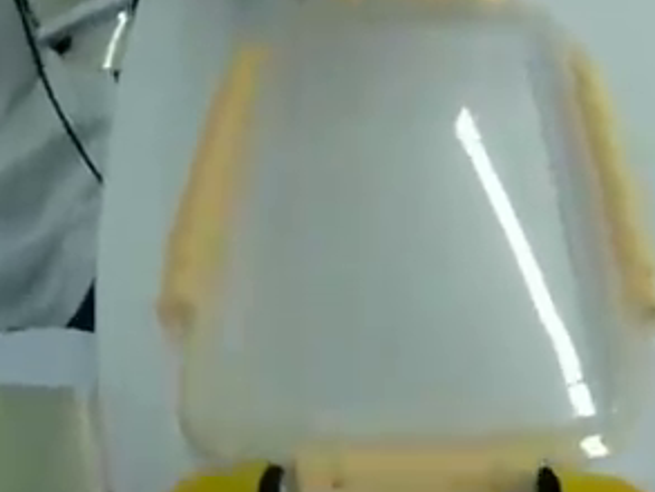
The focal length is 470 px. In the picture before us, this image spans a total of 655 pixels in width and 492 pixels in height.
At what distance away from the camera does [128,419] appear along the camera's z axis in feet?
0.440

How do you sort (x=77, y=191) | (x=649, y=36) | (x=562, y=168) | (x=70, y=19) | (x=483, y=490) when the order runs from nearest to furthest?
(x=483, y=490)
(x=562, y=168)
(x=649, y=36)
(x=77, y=191)
(x=70, y=19)

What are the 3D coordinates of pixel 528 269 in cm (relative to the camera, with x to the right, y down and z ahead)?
(6.3, 0.7, 13.7)

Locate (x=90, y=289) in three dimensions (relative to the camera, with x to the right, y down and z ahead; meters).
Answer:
(-0.260, 0.043, 0.465)

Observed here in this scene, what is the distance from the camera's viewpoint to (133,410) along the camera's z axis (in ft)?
0.444

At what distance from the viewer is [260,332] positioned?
14.2cm

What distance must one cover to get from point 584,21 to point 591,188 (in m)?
0.113

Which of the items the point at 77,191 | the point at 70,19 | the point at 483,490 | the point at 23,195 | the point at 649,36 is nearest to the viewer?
the point at 483,490

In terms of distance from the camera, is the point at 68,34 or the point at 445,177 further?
the point at 68,34

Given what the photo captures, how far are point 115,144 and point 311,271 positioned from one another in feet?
0.373

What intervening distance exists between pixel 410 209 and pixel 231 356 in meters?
0.075

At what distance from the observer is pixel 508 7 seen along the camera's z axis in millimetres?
203

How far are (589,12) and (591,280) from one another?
162 millimetres

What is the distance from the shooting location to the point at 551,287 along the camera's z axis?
0.134 metres

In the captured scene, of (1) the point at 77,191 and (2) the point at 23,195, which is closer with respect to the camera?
(2) the point at 23,195

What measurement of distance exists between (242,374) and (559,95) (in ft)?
0.530

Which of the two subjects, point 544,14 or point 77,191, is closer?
point 544,14

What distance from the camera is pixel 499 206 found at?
149 mm

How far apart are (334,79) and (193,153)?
0.065 m

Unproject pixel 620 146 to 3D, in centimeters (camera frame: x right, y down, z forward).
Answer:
(11.1, -4.1, 15.4)

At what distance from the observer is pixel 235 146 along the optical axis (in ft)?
0.579

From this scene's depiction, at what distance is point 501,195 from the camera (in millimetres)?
151

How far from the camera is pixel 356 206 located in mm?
157
